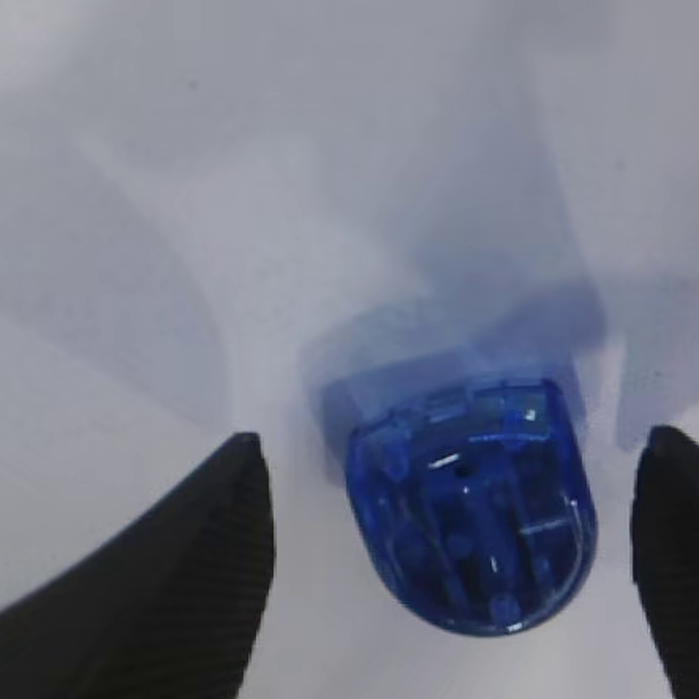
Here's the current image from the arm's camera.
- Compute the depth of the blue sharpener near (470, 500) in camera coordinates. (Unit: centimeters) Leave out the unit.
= 12.2
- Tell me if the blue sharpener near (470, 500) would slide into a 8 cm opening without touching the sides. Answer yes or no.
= Yes.
